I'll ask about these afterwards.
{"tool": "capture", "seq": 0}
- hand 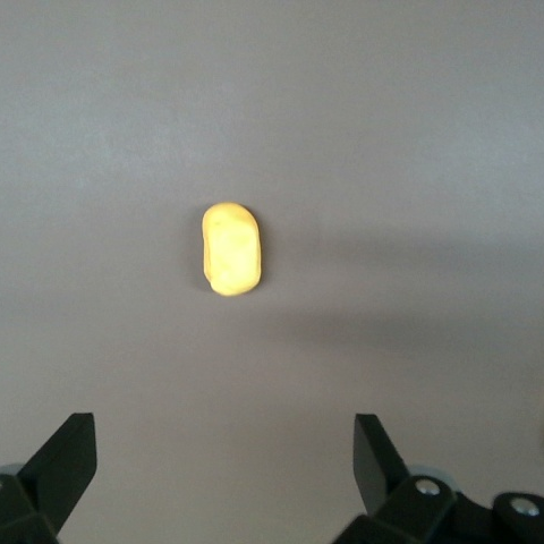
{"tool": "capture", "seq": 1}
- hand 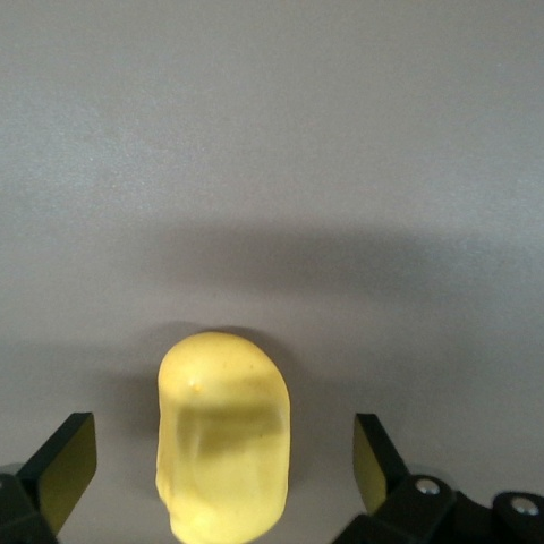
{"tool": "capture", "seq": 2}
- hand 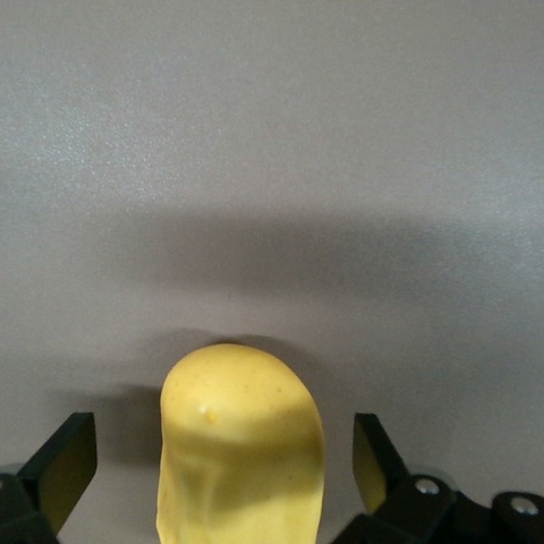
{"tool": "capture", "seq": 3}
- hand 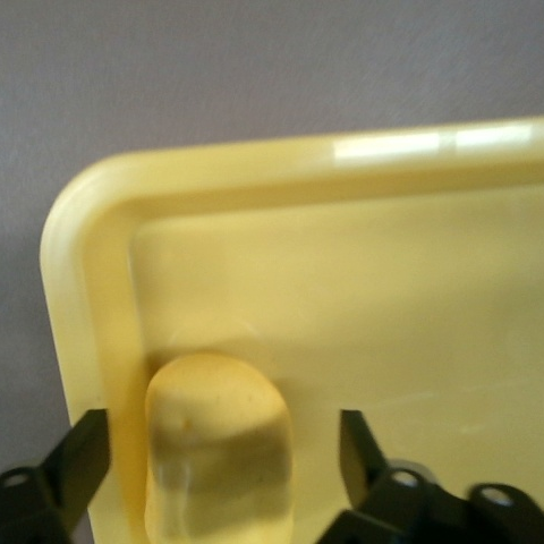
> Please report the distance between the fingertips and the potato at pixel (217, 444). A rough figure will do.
3 mm
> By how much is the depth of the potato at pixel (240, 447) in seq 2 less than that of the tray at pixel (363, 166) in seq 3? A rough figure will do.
35 mm
